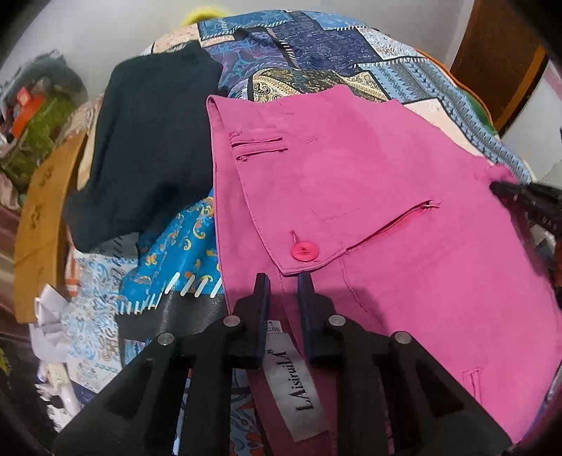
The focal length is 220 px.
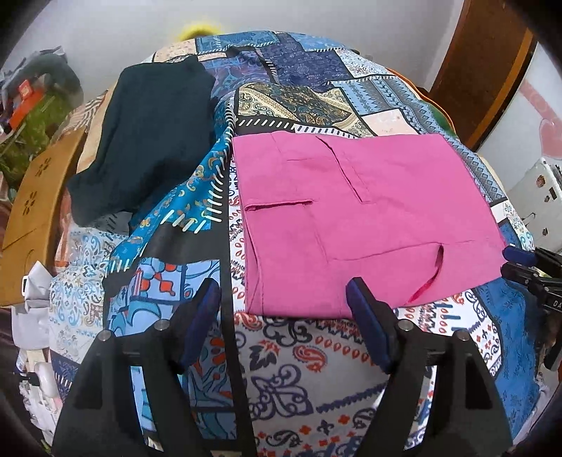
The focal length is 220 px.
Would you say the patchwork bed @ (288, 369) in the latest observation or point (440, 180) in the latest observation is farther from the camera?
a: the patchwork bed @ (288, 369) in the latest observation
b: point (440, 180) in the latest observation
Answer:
b
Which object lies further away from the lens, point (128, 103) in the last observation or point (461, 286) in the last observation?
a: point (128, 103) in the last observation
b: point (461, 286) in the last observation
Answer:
a
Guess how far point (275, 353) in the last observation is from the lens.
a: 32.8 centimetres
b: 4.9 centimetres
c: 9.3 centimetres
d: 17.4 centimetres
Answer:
c
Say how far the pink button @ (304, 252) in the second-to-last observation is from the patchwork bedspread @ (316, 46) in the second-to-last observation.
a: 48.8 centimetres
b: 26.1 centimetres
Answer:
a
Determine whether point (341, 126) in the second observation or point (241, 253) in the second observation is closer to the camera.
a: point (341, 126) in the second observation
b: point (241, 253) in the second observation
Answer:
b
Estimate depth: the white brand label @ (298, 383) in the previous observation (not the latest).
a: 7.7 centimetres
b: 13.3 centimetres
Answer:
a
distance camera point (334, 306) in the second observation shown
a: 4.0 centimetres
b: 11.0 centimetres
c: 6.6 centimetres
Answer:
b
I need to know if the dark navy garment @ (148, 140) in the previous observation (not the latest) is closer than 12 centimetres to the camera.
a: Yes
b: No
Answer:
b
